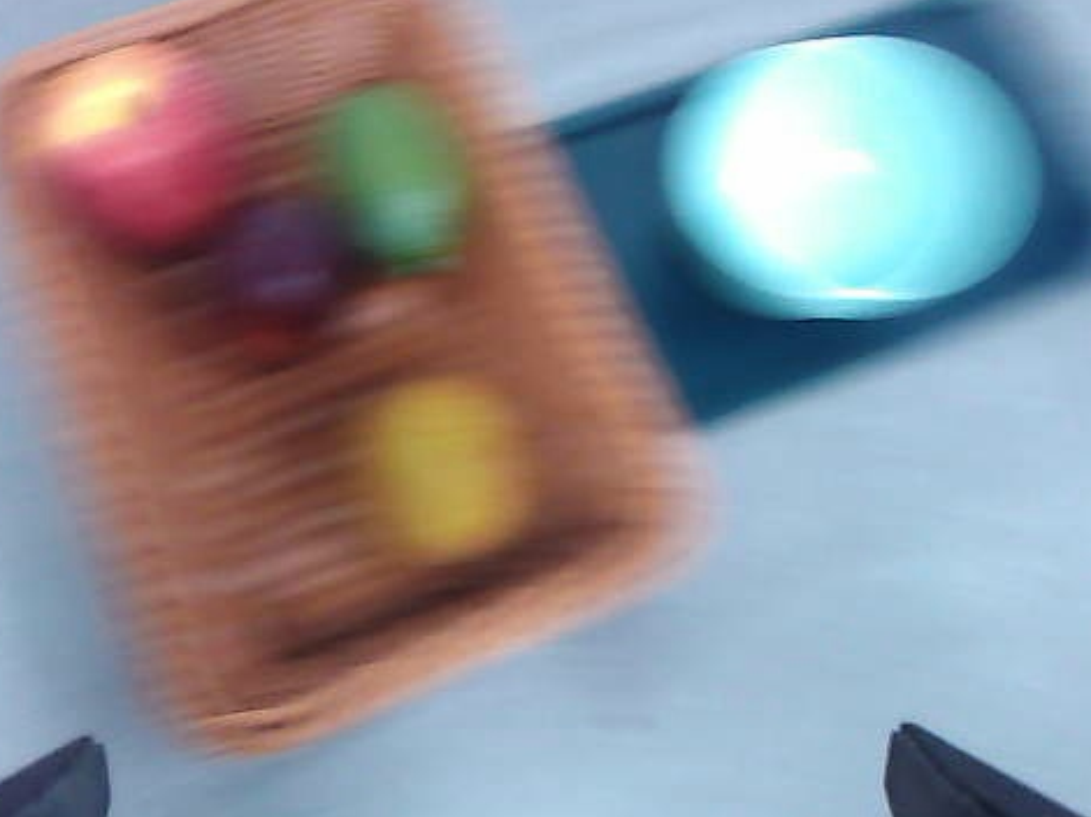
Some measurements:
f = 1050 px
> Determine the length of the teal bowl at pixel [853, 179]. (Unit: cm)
18.1 cm
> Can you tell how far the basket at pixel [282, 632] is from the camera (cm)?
41.0 cm
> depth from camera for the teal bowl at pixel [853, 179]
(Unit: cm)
46.8 cm
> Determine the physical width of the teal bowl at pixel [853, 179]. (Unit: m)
0.123 m
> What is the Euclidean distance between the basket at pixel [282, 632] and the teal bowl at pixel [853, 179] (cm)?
31.4 cm
